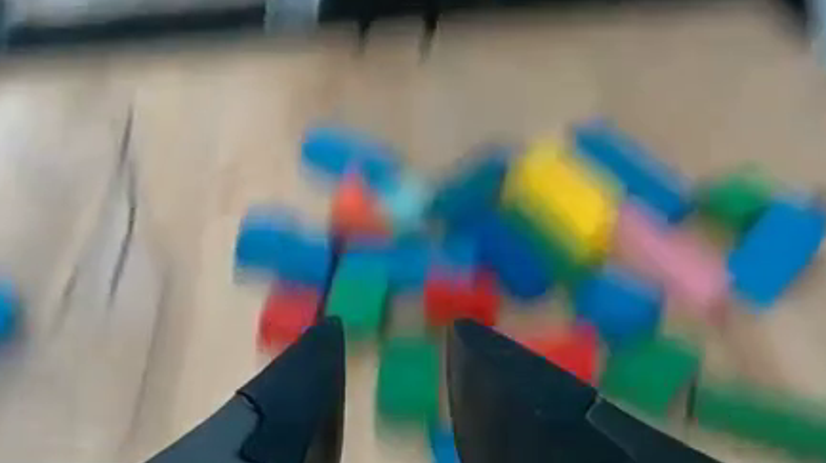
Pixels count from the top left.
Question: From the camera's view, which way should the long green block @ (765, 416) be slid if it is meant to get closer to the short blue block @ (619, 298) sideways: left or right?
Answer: Left

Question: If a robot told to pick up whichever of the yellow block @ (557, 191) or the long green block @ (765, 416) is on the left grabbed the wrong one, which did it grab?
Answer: The long green block

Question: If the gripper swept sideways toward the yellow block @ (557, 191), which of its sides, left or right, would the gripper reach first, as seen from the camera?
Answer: Left

